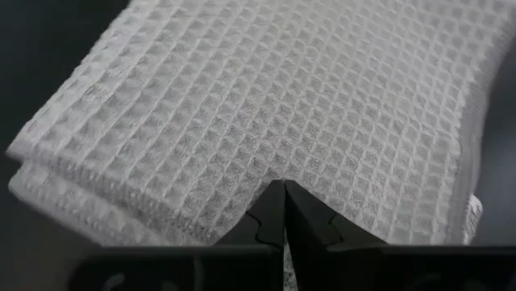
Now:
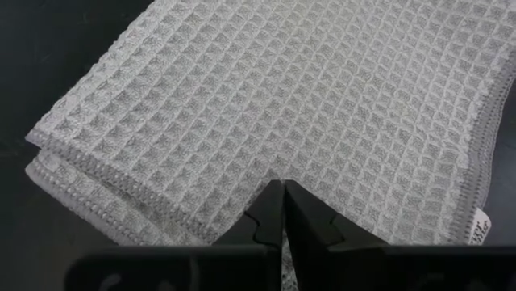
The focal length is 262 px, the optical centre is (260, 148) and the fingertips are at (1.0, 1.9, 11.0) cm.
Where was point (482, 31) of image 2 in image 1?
[468, 20]
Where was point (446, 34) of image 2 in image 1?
[433, 24]
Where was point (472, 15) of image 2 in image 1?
[458, 5]
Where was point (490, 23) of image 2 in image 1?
[475, 12]
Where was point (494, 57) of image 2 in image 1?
[480, 45]
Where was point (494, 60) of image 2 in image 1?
[480, 47]
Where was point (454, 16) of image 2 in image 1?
[437, 8]
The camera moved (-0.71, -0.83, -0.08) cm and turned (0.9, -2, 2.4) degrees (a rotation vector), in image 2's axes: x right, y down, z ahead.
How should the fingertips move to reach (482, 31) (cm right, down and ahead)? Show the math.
In image 1: (468, 20)
Lens distortion: small, but there's too little parallax to triangulate reliably
Depth ≈ 16.0 cm
Right of the camera ≈ 13.8 cm
Down from the camera ≈ -7.2 cm
Offset = (right, down, depth) − fingertips = (13.8, -7.2, 16.0) − (1.0, 1.9, 11.0) = (12.8, -9.1, 5.0) cm
Between the fingers? no
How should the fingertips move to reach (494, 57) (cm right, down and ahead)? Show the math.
In image 1: (480, 45)
Lens distortion: small, but there's too little parallax to triangulate reliably
Depth ≈ 15.7 cm
Right of the camera ≈ 14.3 cm
Down from the camera ≈ -5.5 cm
Offset = (right, down, depth) − fingertips = (14.3, -5.5, 15.7) − (1.0, 1.9, 11.0) = (13.3, -7.4, 4.7) cm
Between the fingers? no
